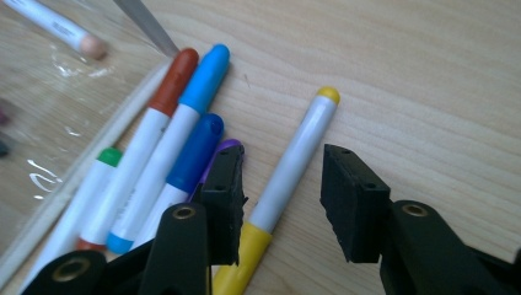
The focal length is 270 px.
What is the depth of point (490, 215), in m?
0.142
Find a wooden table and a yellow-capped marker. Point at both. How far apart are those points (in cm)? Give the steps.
Wooden table: at (431, 74), depth ≈ 16.5 cm
Yellow-capped marker: at (295, 153), depth ≈ 15.0 cm
Difference across the image ≈ 10.0 cm
Depth difference = 16.5 − 15.0 = 1.5 cm
Distance = √(difference across the image² + depth difference²) = √(10.0² + 1.5²) = 10.1 cm
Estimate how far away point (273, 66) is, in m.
0.176
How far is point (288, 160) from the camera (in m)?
0.150
